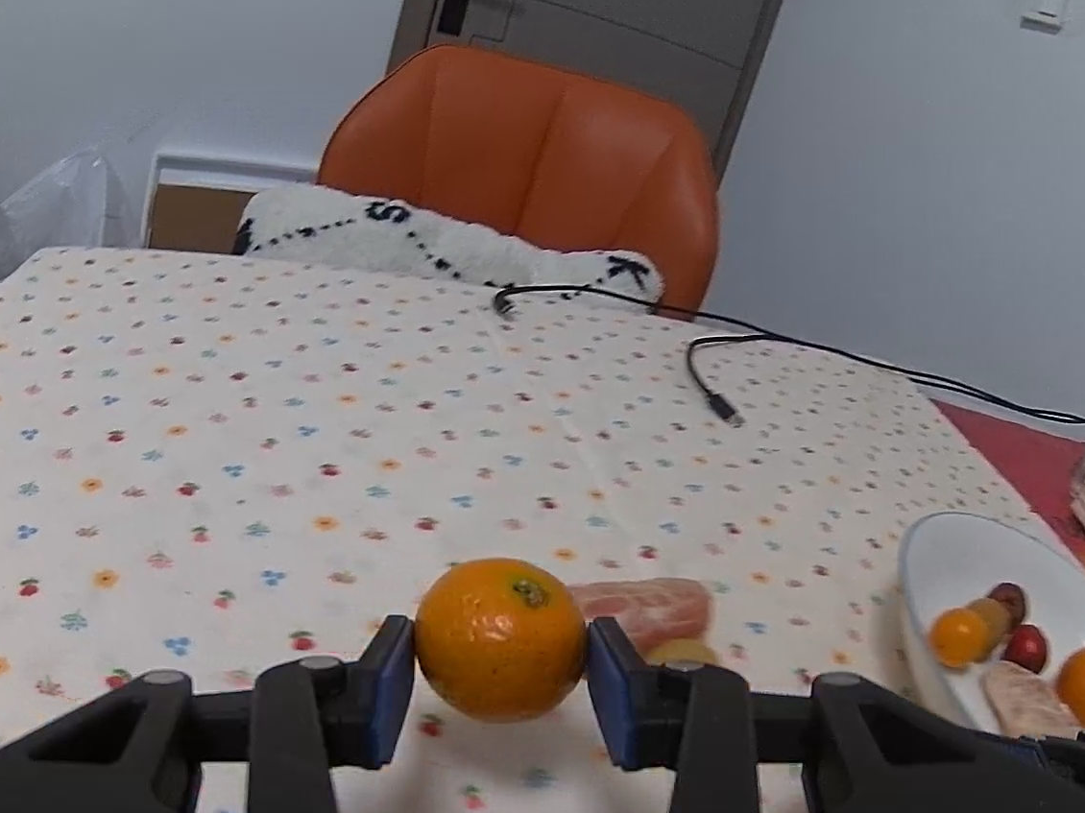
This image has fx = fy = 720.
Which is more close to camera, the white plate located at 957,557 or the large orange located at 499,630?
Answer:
The large orange
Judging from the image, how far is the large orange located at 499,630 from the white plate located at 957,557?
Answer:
265mm
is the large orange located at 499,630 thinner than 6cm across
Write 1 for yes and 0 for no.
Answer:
1
